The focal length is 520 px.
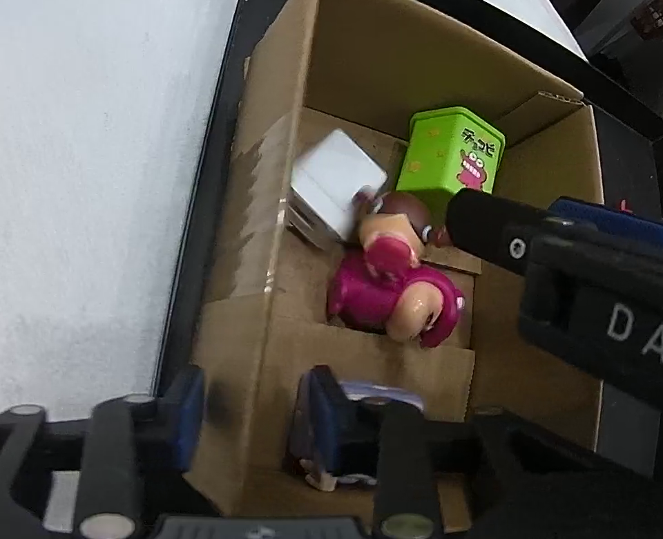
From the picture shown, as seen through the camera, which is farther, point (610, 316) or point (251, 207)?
point (251, 207)

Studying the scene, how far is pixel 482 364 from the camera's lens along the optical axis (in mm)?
268

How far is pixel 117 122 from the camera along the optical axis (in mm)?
231

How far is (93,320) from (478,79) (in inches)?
8.24

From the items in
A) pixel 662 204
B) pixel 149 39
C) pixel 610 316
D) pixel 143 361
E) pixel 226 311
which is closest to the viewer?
pixel 610 316

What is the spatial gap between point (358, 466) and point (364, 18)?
6.90 inches

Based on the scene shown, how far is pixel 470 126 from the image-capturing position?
0.244 meters

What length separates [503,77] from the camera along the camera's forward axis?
224mm

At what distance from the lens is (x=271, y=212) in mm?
150

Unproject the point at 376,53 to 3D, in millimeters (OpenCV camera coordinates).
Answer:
(23, -98, 220)

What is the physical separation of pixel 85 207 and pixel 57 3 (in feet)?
0.421

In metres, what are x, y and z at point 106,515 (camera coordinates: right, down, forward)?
(-0.030, 0.034, 0.060)

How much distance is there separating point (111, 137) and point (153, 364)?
0.111m

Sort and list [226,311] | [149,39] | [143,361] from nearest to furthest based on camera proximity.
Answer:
1. [226,311]
2. [143,361]
3. [149,39]

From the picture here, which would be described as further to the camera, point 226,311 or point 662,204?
point 662,204

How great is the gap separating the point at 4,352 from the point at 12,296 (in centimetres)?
2.5

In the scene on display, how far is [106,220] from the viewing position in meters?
0.219

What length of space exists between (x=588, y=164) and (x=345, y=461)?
19.5 cm

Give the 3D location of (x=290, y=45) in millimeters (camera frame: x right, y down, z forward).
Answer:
(-13, -80, 171)

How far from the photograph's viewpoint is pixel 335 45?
217 millimetres

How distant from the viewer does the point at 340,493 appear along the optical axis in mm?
192

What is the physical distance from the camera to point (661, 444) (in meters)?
0.352

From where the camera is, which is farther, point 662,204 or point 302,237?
point 662,204
